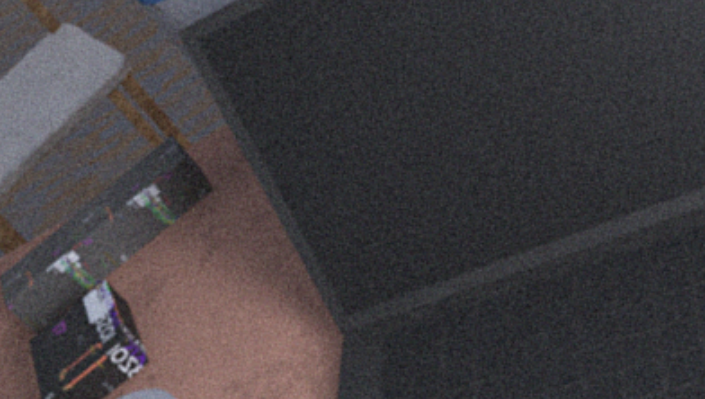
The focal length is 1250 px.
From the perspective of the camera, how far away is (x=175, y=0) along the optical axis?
2.813 feet

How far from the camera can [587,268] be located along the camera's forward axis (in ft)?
2.170

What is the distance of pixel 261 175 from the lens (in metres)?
0.709

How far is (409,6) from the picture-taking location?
0.651 metres

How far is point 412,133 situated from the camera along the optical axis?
676mm

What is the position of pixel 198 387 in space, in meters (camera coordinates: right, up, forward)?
(-0.098, -0.121, 0.792)

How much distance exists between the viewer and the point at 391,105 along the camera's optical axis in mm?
673

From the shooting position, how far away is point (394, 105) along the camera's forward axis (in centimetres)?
67.3

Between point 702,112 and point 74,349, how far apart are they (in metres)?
0.446

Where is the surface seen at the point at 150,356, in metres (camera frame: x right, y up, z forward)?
(-0.139, -0.108, 0.846)

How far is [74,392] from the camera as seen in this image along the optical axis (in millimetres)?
831

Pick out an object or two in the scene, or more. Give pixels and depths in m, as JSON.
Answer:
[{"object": "box", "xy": [87, 353], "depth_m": 0.839}]
